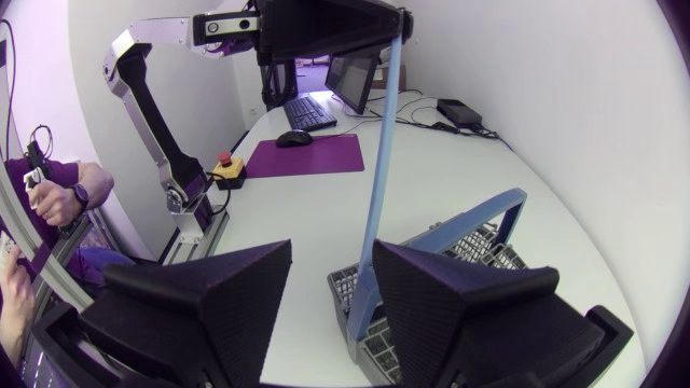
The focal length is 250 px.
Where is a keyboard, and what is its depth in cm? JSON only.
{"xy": [309, 118], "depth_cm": 96.8}
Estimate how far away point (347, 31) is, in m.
0.105
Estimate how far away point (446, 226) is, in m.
0.172
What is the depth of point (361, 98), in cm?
83.9
